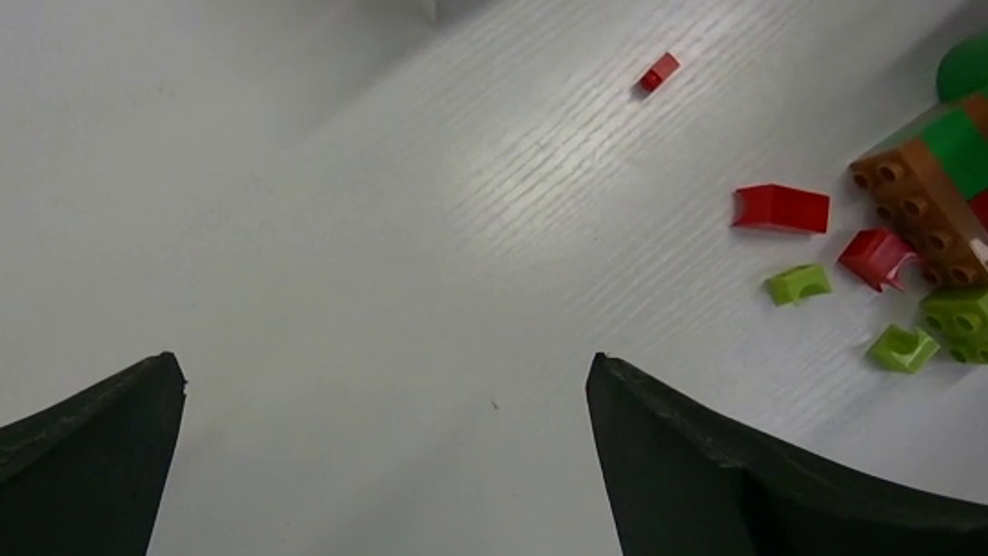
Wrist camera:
Operator: If you counted objects on each side of the photo's vertical midline, which side's count, left or right, would leave out the green curved brick at column 803, row 282?
Robot: left
Operator: Holding the gripper still, which way must the orange-brown brick at column 918, row 197 be shifted, left or right as the camera sees it, to end up at the gripper?
Robot: left
